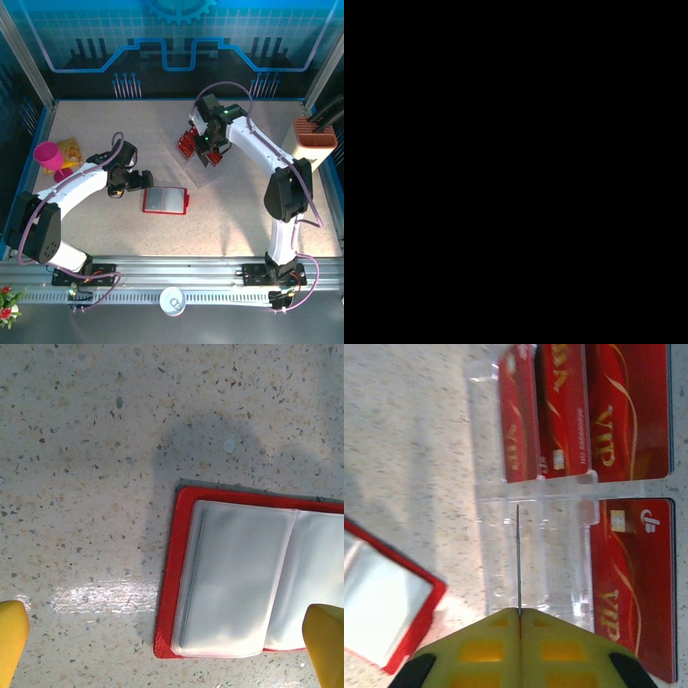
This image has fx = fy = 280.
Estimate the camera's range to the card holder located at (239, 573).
0.165 metres
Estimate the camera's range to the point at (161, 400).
0.141 metres
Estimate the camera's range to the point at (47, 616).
0.149 metres
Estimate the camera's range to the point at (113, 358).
0.130 metres
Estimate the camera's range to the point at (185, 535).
0.159 metres
